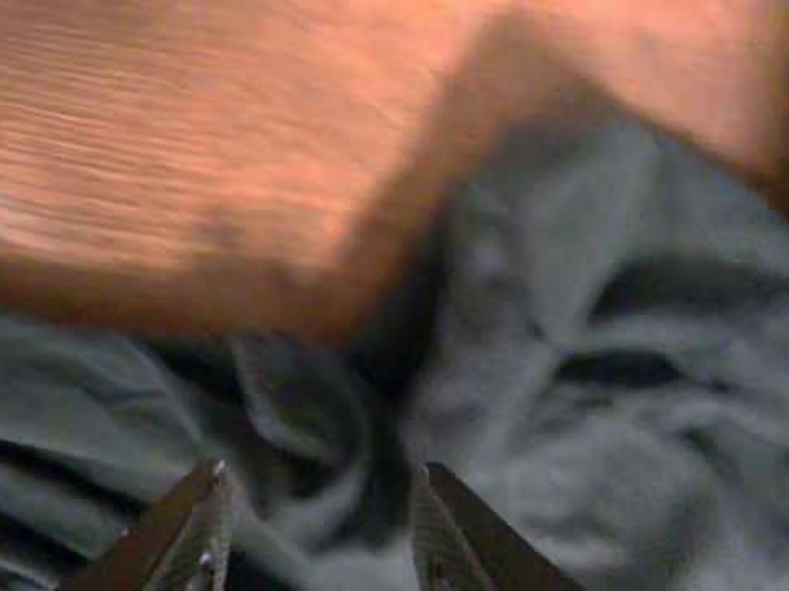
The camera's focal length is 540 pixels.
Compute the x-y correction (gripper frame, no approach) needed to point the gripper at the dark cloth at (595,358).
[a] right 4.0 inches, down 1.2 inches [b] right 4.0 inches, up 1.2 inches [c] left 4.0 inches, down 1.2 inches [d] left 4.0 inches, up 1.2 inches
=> a
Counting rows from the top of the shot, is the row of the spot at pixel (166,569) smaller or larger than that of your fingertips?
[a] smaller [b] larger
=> b
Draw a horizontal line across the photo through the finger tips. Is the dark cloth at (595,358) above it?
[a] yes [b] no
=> a
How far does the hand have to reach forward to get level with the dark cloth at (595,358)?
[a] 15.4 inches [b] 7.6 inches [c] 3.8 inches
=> c
